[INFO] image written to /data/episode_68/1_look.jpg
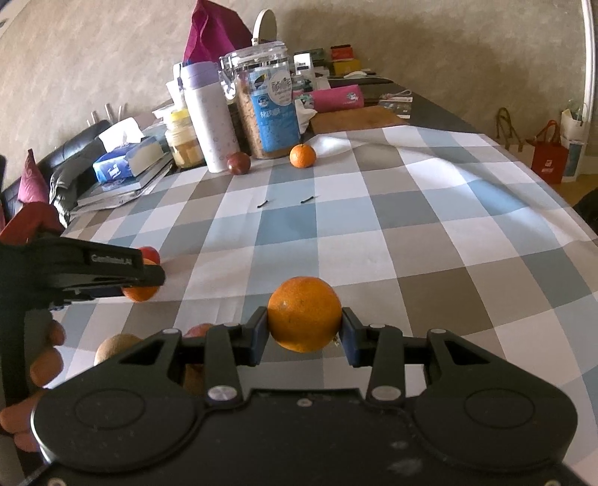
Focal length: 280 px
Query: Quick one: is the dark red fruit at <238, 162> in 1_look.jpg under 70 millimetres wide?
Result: Yes.
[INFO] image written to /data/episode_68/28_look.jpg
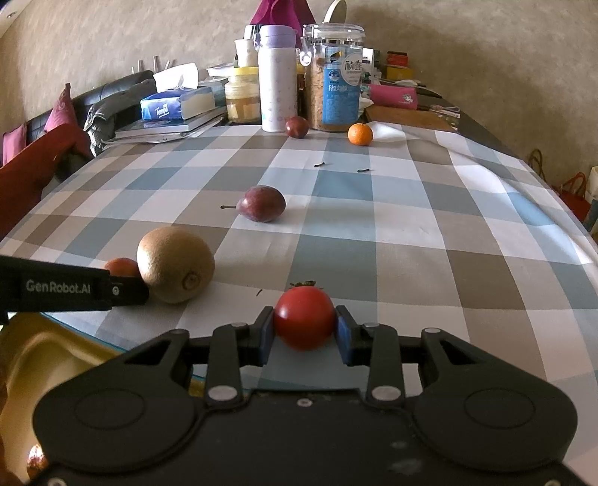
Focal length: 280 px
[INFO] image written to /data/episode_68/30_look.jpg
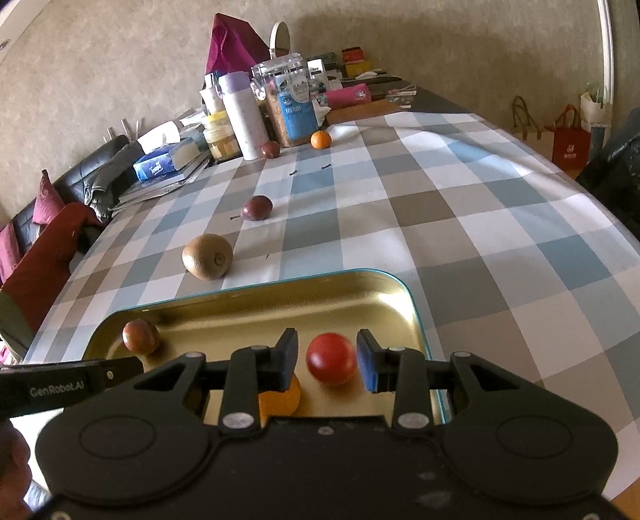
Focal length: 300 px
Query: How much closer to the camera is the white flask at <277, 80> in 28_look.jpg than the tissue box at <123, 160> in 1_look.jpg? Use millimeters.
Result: 70
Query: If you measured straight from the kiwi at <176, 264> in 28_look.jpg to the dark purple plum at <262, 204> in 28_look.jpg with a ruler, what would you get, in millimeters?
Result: 99
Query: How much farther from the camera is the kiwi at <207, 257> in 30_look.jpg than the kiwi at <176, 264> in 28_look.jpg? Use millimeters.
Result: 126
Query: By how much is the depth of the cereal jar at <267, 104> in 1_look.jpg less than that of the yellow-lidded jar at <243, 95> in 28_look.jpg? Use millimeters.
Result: 88
